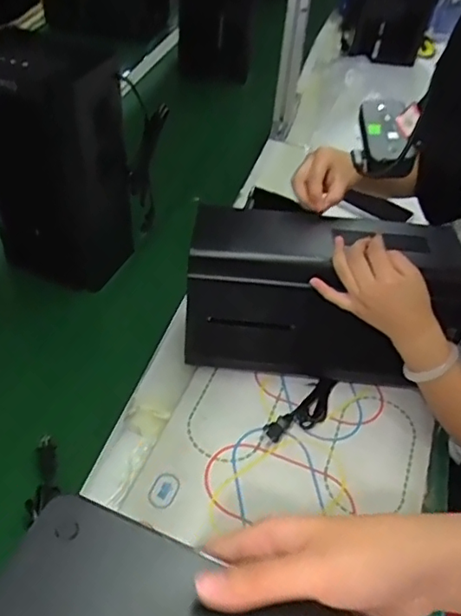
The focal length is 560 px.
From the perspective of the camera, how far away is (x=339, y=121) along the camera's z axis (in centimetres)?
136.4

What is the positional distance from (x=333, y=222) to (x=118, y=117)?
362mm

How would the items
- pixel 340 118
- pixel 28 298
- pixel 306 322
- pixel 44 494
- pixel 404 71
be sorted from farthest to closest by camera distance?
pixel 404 71, pixel 340 118, pixel 28 298, pixel 306 322, pixel 44 494

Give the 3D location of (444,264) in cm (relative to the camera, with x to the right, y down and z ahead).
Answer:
(25.7, -5.2, 68.6)

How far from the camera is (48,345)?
3.287ft

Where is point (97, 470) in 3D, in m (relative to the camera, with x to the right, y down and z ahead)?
(-0.163, 0.199, 0.675)

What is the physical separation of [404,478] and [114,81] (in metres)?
0.671

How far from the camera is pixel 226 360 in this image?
2.558 ft

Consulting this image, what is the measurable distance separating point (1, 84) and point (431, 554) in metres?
0.722

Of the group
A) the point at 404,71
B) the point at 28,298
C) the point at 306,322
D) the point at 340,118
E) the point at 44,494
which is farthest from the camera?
the point at 404,71

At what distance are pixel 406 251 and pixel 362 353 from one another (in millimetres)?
146

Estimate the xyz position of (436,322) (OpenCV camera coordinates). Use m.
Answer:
(0.246, 0.017, 0.680)

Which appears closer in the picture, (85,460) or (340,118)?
(85,460)

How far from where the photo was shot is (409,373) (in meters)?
0.706

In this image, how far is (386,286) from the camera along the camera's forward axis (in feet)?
2.117

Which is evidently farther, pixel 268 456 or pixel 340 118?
pixel 340 118

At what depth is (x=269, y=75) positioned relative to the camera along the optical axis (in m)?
1.502

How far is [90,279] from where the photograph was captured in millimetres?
926

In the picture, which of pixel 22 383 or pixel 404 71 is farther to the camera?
pixel 404 71

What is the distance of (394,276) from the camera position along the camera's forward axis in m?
0.649

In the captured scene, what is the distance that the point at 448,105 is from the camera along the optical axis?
2.424 feet

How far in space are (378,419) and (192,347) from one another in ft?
0.884

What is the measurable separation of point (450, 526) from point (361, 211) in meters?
0.872
